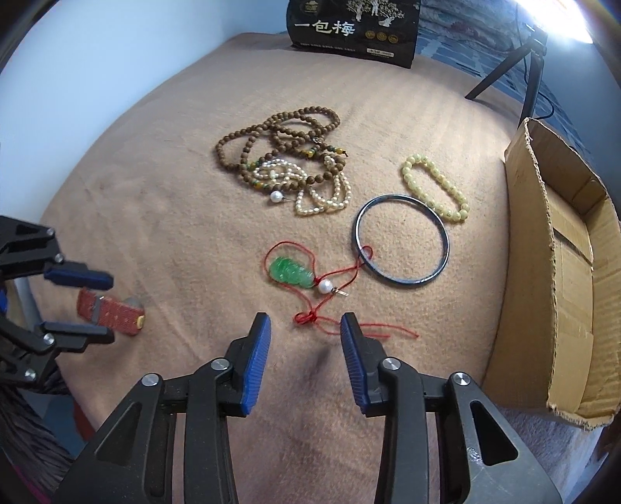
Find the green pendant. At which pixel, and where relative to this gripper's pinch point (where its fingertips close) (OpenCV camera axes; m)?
(290,271), offset (-0.011, -0.028, 0.024)

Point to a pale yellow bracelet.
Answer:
(434, 186)

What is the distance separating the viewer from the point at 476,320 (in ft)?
0.412

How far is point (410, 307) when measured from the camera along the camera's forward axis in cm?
13.6

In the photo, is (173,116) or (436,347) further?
(173,116)

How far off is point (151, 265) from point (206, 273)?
5.8 cm

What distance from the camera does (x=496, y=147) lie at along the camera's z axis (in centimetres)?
19.4

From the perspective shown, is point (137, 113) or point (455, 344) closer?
point (455, 344)

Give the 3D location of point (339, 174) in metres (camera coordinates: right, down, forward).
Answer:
(0.026, -0.066, 0.180)

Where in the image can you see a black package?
[353, 27]

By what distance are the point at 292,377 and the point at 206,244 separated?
4.41 inches

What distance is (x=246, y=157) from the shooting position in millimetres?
191

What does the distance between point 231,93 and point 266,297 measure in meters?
0.297

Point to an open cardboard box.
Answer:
[535, 271]

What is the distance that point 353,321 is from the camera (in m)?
0.109

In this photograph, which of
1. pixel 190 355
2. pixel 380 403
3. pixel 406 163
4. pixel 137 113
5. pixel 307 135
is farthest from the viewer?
pixel 137 113

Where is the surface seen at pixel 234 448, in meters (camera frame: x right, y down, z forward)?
(-0.044, 0.118, 0.108)

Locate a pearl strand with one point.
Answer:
(321, 193)

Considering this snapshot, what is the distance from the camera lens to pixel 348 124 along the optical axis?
21.2 cm

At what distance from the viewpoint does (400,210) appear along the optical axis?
16.4cm

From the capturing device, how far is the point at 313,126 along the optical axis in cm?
21.5

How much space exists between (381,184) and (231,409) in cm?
17.6

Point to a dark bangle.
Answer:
(401, 240)
